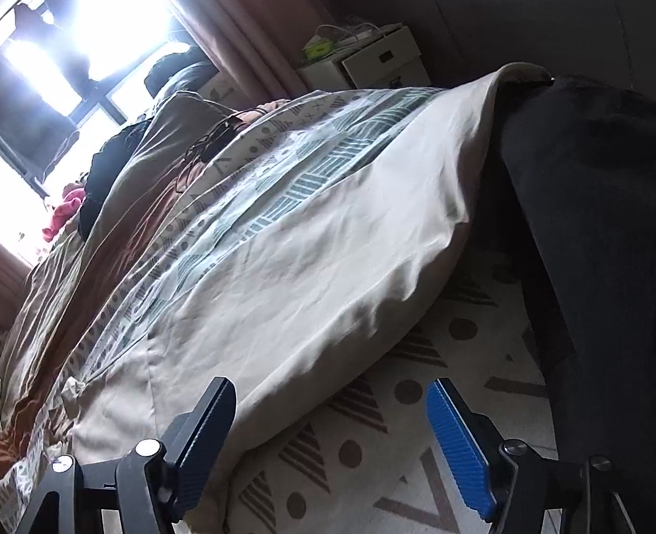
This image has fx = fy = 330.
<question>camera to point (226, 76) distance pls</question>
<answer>approximately 126.1 centimetres</answer>
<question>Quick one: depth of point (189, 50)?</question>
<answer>approximately 132.5 centimetres</answer>
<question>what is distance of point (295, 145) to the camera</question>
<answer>approximately 45.5 centimetres</answer>
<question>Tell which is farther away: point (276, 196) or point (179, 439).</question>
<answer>point (276, 196)</answer>
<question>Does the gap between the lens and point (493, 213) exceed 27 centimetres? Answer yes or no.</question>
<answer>no</answer>
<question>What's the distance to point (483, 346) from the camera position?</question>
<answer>approximately 14.4 centimetres</answer>
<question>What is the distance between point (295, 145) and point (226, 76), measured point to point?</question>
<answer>approximately 113.0 centimetres</answer>
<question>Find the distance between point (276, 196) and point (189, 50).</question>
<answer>approximately 154.3 centimetres</answer>
